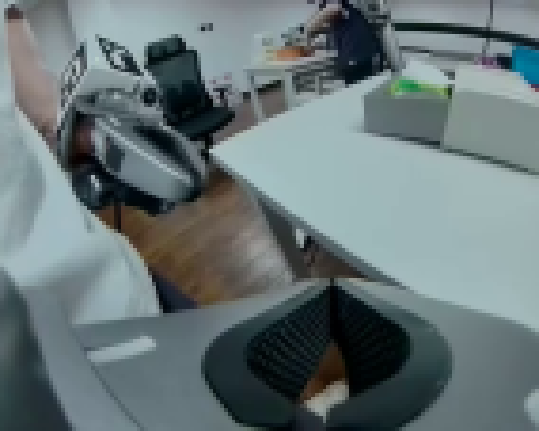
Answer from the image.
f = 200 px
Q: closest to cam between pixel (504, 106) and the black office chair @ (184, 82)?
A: pixel (504, 106)
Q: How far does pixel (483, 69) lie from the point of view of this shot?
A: 7.0 inches
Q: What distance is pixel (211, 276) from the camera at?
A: 43.8 inches
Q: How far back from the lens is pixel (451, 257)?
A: 4.7 inches
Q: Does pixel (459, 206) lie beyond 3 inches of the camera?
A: yes
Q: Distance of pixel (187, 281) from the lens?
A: 44.8 inches
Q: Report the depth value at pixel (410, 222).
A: 6.0 inches
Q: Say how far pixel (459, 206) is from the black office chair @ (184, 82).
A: 78.3 inches
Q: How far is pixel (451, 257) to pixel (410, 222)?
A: 1.9 inches
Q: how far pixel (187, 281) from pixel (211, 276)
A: 6.0 inches
